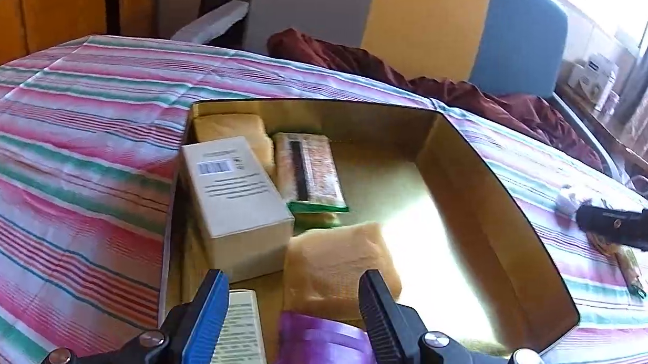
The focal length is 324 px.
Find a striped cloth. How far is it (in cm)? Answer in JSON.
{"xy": [36, 160], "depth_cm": 27.0}
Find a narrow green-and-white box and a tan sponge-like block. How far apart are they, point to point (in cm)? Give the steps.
Narrow green-and-white box: at (241, 355), depth: about 14.6 cm
Tan sponge-like block: at (336, 270), depth: about 18.6 cm
Difference in the image plane: about 6.3 cm
Depth difference = 18.6 - 14.6 = 4.0 cm
Straight-line distance = sqrt(difference in the image plane^2 + depth difference^2) = sqrt(6.3^2 + 4.0^2) = 7.5 cm
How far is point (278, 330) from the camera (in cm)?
19.1
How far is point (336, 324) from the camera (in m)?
0.16
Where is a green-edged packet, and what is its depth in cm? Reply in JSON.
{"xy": [308, 178], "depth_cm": 27.4}
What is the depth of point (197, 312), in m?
0.09
